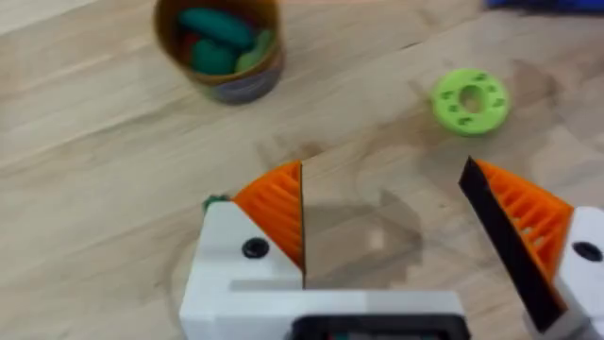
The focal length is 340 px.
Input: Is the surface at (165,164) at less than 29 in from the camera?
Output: Yes
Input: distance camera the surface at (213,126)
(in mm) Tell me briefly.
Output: The surface at (213,126) appears at a camera distance of 392 mm.
